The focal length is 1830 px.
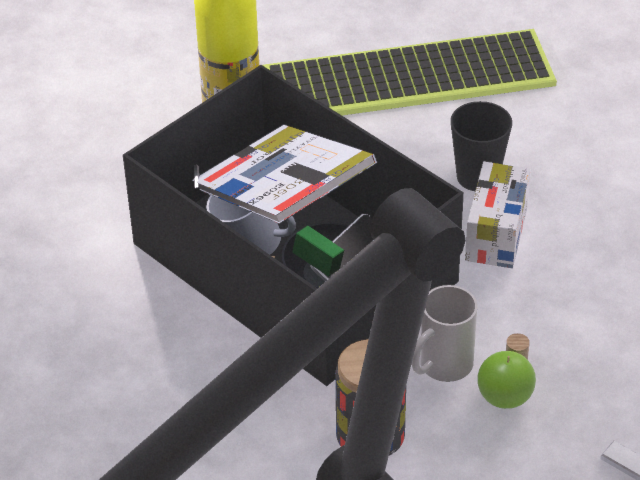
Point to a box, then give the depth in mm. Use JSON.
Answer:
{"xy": [497, 215], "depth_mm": 2497}

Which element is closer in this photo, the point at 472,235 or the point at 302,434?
the point at 302,434

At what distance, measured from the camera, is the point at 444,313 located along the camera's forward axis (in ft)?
7.857

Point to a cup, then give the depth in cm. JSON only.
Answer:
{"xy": [478, 139], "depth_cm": 265.5}

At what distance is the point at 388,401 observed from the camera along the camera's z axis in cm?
192.6

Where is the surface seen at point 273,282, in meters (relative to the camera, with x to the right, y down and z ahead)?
(-0.059, 0.054, 2.341)

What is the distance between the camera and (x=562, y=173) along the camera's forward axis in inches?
104.95

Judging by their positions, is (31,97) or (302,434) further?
(31,97)

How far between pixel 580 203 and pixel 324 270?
0.449 meters

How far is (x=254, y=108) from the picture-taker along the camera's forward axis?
8.594ft

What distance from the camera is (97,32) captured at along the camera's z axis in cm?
291.2

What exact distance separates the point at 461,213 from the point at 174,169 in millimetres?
416

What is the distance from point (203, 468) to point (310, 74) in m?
0.754

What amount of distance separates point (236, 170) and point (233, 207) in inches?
2.47

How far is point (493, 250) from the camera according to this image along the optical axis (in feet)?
8.252

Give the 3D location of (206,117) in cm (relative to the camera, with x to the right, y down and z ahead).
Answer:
(-15.8, -17.0, 254.6)

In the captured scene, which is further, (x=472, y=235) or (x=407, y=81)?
(x=407, y=81)

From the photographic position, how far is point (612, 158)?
105.78 inches

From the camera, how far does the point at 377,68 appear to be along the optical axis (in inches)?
110.74
